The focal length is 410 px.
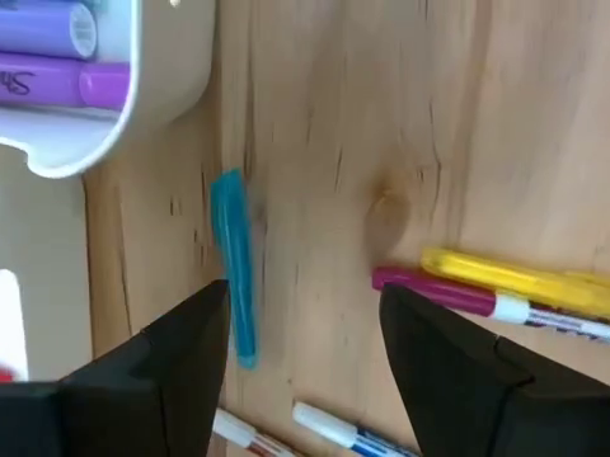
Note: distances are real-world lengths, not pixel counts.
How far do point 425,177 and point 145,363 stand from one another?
127 millimetres

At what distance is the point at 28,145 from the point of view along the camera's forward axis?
0.09 metres

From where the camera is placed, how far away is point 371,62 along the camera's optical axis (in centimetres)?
14.8

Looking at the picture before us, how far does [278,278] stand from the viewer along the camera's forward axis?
173 millimetres

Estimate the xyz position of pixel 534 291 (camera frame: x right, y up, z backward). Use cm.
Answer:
(8.6, -2.4, -16.1)

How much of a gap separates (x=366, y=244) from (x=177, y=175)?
8.1cm

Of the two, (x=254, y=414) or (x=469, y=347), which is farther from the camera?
(x=254, y=414)

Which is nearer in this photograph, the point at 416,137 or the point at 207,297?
the point at 207,297

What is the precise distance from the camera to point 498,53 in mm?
146

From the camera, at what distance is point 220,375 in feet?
0.30

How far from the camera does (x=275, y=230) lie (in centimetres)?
16.7

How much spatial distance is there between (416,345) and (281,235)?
0.292 ft

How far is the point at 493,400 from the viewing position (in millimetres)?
64

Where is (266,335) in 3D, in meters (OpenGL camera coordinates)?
(-0.017, -0.047, -0.181)

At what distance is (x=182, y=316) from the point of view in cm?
7.9

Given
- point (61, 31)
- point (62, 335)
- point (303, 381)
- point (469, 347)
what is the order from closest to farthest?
point (469, 347)
point (61, 31)
point (62, 335)
point (303, 381)

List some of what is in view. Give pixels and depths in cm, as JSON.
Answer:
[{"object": "teal marker", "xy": [234, 265], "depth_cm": 16.5}]

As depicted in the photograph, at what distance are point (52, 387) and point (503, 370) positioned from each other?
62mm
